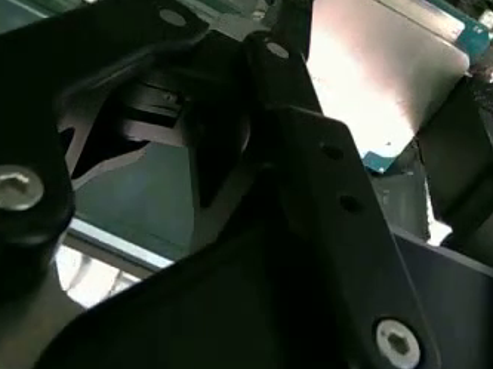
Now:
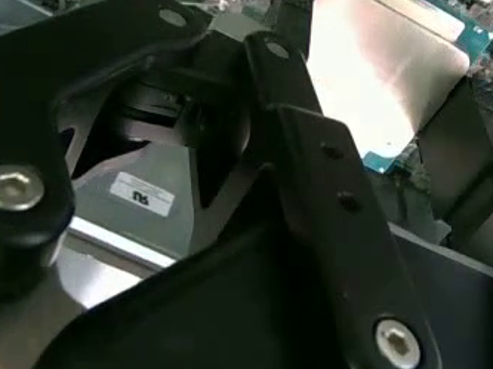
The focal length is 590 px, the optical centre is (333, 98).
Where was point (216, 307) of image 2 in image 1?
on the gripper
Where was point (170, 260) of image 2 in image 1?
hidden
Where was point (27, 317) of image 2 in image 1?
on the gripper
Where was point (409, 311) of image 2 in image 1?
on the gripper
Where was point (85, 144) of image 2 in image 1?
on the gripper
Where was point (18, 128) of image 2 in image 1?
on the gripper
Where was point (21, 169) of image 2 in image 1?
on the gripper
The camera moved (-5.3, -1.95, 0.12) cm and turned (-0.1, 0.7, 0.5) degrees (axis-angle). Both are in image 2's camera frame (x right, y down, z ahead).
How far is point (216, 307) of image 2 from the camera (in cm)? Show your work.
In image 1: it moves with the camera, so can't triangulate
Depth by eye ≈ 6.5 cm
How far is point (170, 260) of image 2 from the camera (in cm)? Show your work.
In image 1: hidden, so can't triangulate
Depth by eye ≈ 25.8 cm
